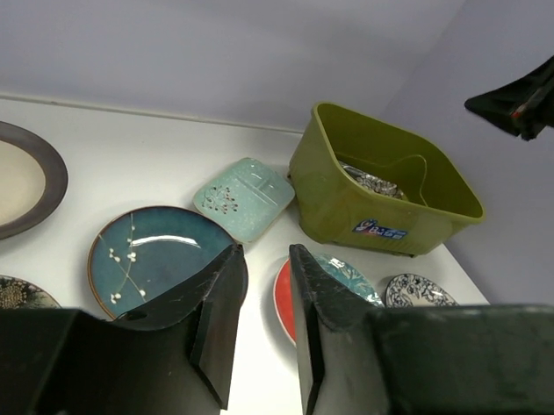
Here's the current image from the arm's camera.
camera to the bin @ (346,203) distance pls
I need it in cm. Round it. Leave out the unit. 57
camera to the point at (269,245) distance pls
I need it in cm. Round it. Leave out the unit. 60
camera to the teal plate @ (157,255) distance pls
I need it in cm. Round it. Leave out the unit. 49
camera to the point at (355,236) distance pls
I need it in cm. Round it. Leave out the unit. 64
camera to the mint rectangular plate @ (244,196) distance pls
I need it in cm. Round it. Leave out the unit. 64
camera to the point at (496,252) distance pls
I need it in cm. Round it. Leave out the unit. 79
